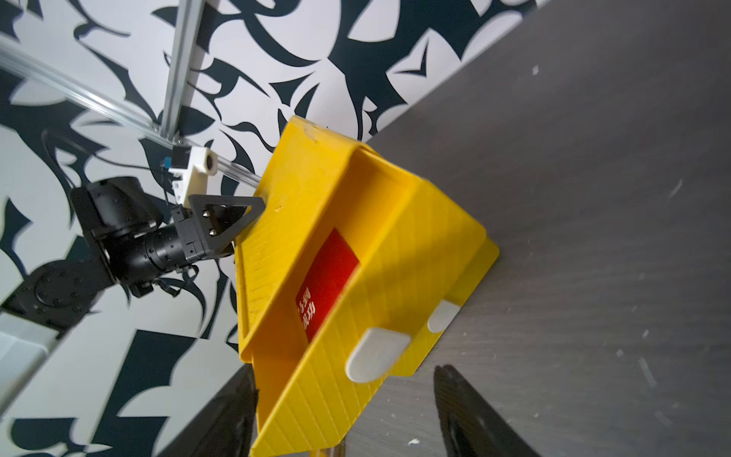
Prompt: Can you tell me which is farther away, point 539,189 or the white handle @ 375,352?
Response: My answer is point 539,189.

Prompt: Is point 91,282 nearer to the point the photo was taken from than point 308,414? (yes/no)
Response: no

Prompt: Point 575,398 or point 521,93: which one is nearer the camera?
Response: That would be point 575,398.

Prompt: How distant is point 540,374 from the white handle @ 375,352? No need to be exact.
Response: roughly 184 mm

